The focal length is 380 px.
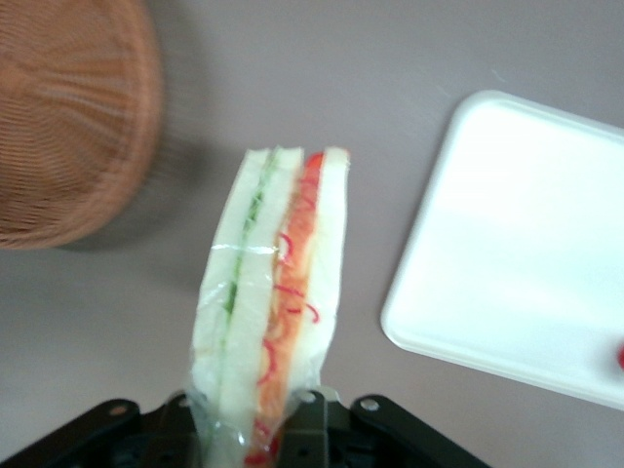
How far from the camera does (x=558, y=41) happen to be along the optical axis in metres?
0.331

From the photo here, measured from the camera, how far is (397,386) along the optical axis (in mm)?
428

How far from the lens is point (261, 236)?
0.151 m

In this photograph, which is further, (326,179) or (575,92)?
(575,92)

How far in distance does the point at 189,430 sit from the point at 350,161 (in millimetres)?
304

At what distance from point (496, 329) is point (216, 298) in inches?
14.15

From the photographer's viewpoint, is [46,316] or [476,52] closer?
[476,52]

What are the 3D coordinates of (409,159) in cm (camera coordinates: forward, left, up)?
(36.2, -9.0, 7.6)

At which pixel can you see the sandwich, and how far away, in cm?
[274, 293], 13.7 cm

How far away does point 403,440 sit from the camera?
3.76 inches

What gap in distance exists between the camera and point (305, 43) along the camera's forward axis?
33.8 cm

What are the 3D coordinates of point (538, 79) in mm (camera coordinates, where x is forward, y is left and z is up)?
(339, -202, 144)

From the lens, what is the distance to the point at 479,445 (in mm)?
444

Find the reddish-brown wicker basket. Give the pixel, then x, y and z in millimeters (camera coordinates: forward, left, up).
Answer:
(67,118), at (351, 231, 113)

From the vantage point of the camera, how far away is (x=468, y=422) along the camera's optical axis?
1.433 feet

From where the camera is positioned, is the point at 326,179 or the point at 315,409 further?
the point at 326,179

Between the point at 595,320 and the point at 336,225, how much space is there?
386 millimetres

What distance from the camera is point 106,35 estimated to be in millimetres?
330

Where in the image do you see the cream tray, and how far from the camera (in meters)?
[516, 253], 0.381 meters

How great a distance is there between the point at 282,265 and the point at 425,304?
0.292 metres
